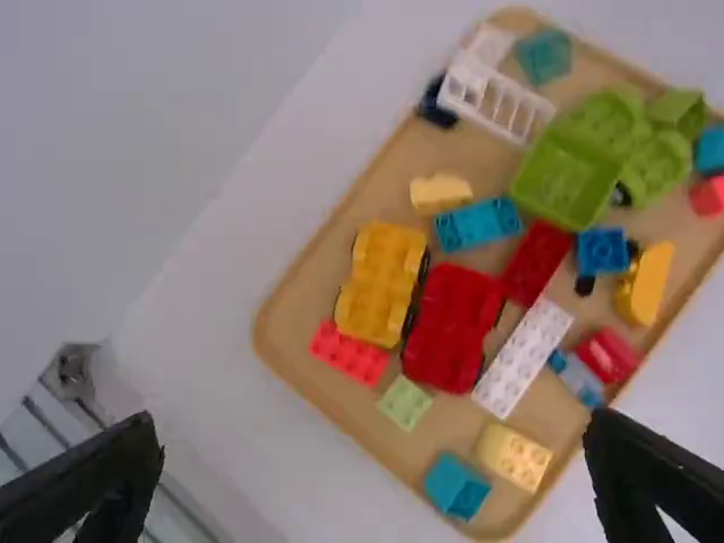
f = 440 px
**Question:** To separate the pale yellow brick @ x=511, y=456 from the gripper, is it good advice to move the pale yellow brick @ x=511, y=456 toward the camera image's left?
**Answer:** no

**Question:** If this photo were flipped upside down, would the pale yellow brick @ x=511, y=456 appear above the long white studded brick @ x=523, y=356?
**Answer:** yes

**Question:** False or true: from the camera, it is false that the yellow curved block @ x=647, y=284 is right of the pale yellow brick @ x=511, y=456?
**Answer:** false

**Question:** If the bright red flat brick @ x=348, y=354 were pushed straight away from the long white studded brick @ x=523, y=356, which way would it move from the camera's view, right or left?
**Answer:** left

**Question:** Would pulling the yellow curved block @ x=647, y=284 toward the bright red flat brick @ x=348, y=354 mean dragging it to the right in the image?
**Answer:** no

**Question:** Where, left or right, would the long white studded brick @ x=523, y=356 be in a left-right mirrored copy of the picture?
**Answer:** left

